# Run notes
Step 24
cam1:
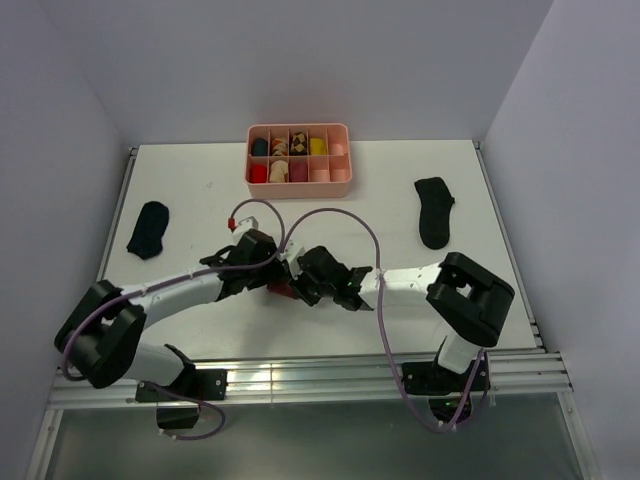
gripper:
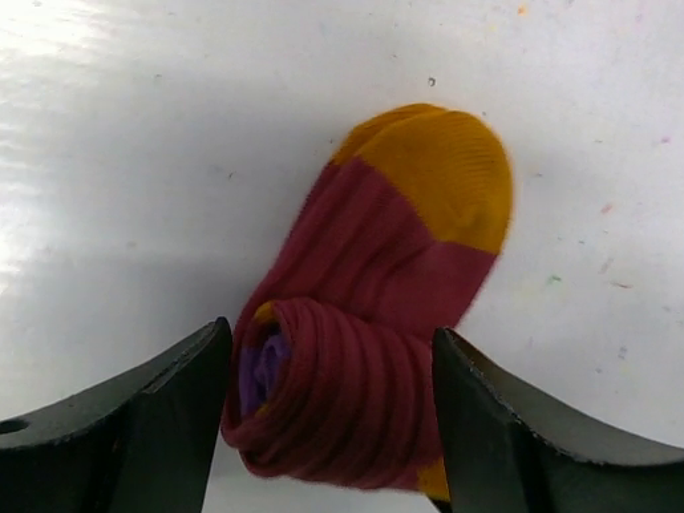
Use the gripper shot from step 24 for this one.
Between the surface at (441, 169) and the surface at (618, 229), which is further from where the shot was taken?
the surface at (618, 229)
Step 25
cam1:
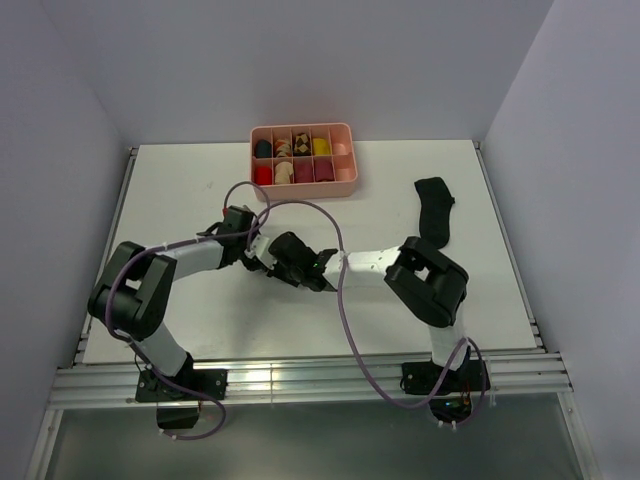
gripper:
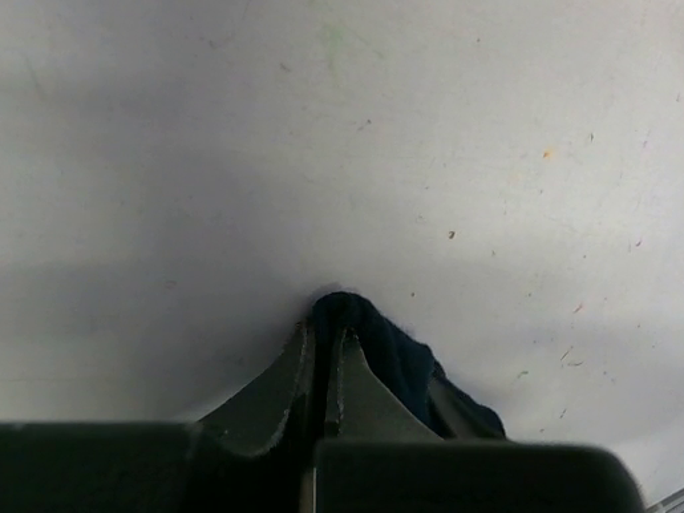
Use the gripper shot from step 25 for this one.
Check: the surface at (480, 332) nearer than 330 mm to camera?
yes
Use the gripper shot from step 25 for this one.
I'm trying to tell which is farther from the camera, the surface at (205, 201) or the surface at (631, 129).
the surface at (631, 129)
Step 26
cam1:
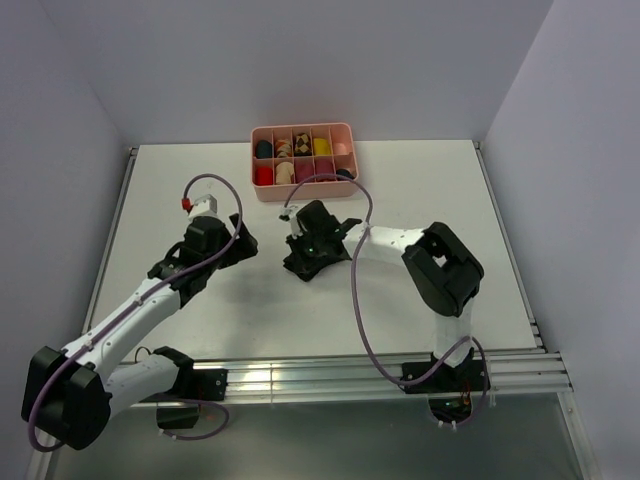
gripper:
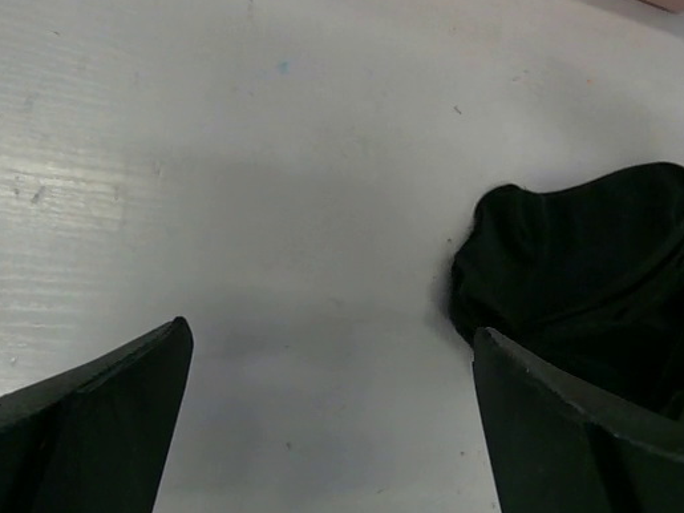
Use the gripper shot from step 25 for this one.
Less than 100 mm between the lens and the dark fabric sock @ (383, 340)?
no
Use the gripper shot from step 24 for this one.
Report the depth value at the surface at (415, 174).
170 mm
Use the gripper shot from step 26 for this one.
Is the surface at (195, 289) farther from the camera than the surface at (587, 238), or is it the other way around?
the surface at (587, 238)
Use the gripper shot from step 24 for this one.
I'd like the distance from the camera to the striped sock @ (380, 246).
171 mm
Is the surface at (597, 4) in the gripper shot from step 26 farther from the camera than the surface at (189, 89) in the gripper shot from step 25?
yes
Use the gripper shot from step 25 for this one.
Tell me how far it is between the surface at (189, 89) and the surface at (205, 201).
24 mm
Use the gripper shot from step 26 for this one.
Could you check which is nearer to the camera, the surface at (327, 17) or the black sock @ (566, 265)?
the surface at (327, 17)
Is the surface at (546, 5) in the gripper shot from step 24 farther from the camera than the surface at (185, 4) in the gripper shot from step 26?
no
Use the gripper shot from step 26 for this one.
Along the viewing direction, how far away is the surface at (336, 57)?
273 mm
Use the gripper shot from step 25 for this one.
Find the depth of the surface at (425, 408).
163 mm
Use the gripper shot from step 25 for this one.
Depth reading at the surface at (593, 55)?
162 mm
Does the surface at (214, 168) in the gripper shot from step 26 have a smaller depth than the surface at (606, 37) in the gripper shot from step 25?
no
